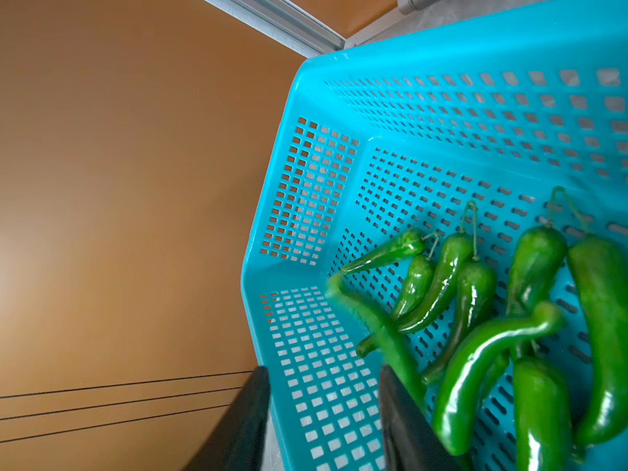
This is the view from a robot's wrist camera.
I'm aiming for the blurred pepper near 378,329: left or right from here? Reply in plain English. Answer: Measured against the claw, the blurred pepper near 378,329 lies right.
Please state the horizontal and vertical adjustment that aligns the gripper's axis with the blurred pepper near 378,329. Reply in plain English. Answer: The alignment correction needed for the blurred pepper near 378,329 in gripper coordinates is 1.8 inches to the right and 3.0 inches down.
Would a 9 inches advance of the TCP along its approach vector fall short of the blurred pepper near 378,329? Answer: No
